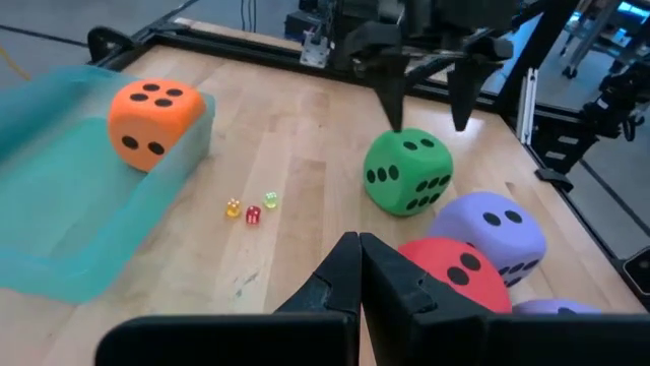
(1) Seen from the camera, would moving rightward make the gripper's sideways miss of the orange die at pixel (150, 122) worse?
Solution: yes
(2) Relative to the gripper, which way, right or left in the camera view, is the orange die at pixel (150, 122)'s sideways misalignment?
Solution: left
